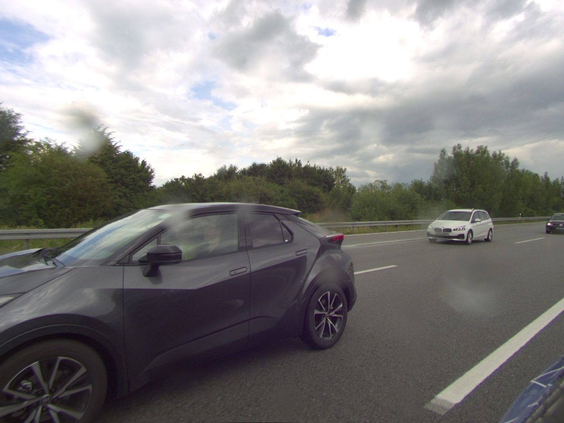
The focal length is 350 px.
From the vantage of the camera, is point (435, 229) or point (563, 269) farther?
point (435, 229)

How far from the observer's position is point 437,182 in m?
48.1

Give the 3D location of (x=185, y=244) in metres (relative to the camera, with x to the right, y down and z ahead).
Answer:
(-1.23, 0.41, 4.38)

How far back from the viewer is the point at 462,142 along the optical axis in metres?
47.9

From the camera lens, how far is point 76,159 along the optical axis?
24600 mm

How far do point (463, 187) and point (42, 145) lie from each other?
147 ft

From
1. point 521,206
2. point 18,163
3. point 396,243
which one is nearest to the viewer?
point 396,243

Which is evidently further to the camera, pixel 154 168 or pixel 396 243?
pixel 154 168

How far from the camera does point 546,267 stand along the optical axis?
949cm

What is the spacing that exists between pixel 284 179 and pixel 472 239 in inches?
1939

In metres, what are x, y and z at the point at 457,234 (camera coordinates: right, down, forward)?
(7.88, 0.99, 16.35)

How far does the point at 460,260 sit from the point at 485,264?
0.66m

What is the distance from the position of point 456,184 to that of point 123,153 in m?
43.8

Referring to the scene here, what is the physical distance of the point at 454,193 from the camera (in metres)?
45.6

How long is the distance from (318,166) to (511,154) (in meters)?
32.5

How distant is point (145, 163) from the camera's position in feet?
105

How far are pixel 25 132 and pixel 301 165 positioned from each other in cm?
5116

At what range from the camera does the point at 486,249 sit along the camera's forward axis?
45.9 feet

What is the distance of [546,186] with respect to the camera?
224 feet

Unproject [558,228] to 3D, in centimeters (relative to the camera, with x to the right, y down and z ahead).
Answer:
(1913, 115, 2551)

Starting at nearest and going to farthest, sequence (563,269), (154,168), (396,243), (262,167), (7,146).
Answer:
(563,269)
(396,243)
(7,146)
(154,168)
(262,167)

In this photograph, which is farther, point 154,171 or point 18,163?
point 154,171

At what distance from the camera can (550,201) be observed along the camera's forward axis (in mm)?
72472
